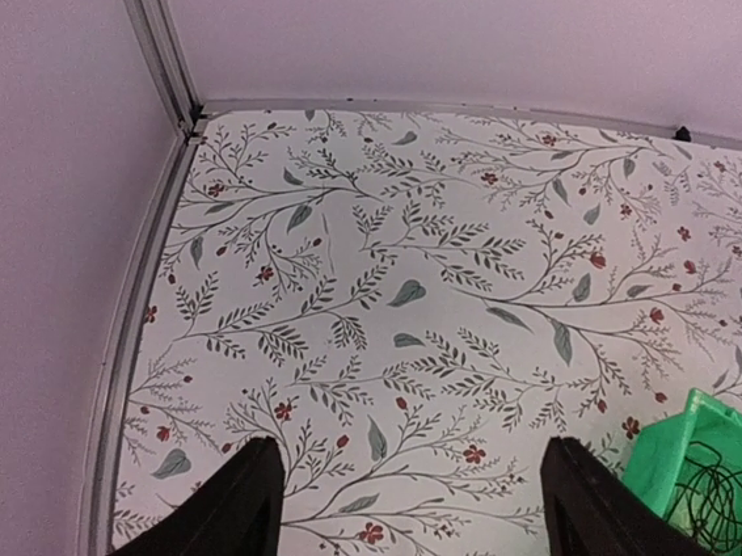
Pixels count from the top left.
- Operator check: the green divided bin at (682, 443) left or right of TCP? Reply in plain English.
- In the photo, the green divided bin at (682, 443) is found to the right of the gripper.
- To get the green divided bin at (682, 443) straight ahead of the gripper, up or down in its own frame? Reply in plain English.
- For pointing at the green divided bin at (682, 443), the required vertical shift in the gripper frame is down.
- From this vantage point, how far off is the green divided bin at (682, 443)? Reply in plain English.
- The green divided bin at (682, 443) is at a depth of 22 cm.
